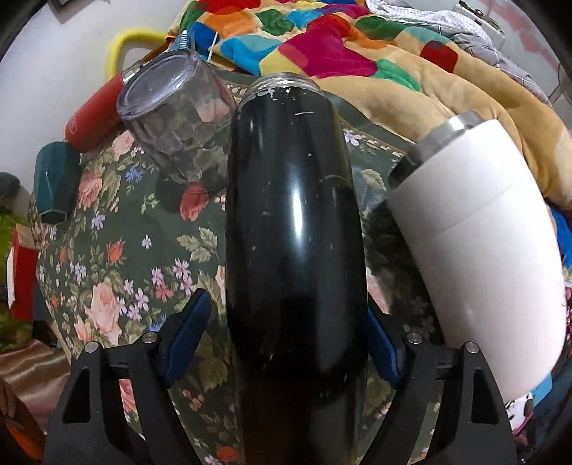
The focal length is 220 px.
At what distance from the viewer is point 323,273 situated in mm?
73

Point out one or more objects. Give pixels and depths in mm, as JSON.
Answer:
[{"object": "black flask", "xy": [293, 233], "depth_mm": 76}]

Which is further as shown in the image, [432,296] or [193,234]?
[193,234]

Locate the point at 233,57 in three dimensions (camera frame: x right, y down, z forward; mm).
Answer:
(-87, -347, 316)

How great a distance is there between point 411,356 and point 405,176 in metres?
0.071

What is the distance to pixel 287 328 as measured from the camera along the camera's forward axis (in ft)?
0.228

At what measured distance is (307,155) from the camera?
0.081 meters

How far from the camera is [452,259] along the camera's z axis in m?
0.069

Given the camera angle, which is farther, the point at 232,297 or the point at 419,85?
the point at 419,85

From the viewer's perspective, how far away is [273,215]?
0.078m

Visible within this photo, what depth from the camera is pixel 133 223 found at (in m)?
0.158

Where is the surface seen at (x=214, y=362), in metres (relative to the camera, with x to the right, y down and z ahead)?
(-0.043, 0.084, 0.125)

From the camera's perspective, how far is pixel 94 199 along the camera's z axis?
6.98 inches

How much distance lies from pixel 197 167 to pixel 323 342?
118 mm

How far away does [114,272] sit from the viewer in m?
0.151

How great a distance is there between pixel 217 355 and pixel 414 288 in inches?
5.24

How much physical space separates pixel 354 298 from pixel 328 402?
0.138 feet

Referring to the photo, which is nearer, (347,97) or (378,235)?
(378,235)
